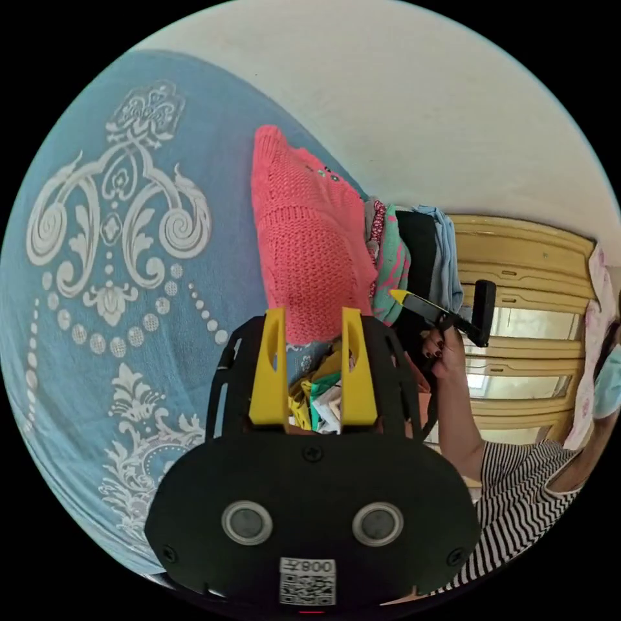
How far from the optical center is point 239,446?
0.05 m

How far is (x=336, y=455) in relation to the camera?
4.6 cm

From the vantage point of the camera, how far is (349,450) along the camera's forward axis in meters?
0.05

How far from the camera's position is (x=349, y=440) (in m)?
0.05

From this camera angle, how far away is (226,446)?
47 mm

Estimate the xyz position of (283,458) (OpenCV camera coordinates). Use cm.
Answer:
(-0.9, 4.3, 4.5)

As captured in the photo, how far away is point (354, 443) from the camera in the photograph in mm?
49

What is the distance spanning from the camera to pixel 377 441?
49mm

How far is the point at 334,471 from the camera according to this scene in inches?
1.66

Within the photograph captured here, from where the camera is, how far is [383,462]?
43mm
